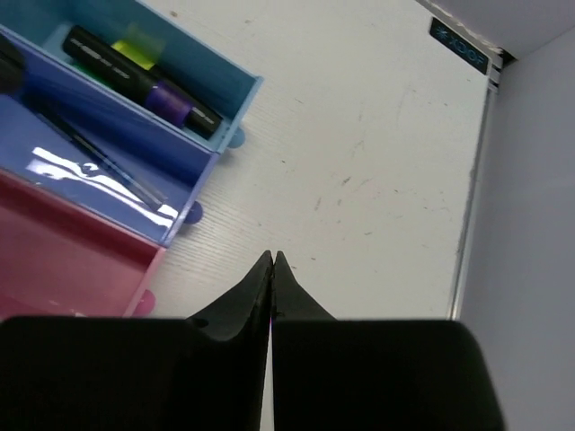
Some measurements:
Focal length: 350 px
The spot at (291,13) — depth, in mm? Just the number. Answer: 385
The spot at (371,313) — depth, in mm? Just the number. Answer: 356
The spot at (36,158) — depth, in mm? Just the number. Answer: 266
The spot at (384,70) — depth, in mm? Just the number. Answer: 422
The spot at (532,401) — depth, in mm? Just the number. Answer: 337
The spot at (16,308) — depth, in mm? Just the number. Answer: 243
